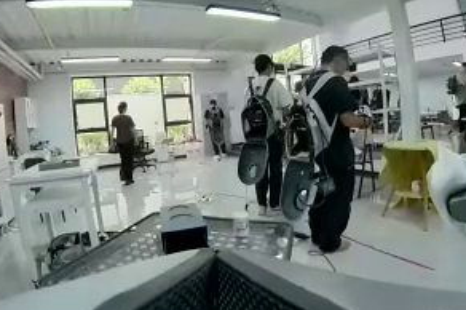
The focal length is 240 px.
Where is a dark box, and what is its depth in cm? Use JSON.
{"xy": [182, 226], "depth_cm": 76.9}
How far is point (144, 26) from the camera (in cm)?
395.5
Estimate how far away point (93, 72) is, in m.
4.67
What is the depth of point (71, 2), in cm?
219.9
